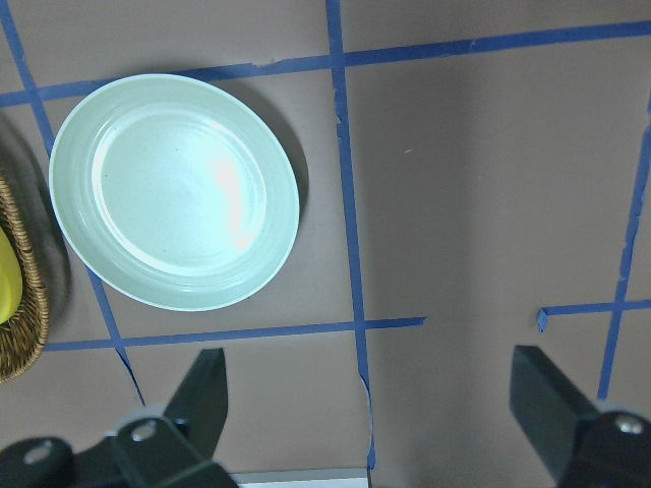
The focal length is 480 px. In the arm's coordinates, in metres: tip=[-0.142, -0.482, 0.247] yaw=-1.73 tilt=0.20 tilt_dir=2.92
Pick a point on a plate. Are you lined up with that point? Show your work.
Plate: at (175, 193)
Going straight down, the gripper lands at: (357, 169)
Gap right in the picture ≈ -0.148 m
Gap up in the picture ≈ -0.016 m
Picture right, in the arm's axes = (cos(yaw), sin(yaw)) = (cos(-1.73), sin(-1.73)) = (-0.159, -0.987)
Picture up, in the arm's axes = (-sin(yaw), cos(yaw)) = (0.987, -0.159)
Move = gap right · picture right + gap up · picture up = -0.148 · (-0.159, -0.987) + (-0.016) · (0.987, -0.159) = (0.008, 0.149) m
New position = tip + move = (-0.142, -0.482) + (0.008, 0.149) = (-0.134, -0.333) m
Distance to move = √(0.008² + 0.149²) = 0.149 m
Lined up (within 0.02 m)? 0.149 ≥ 0.02, so no
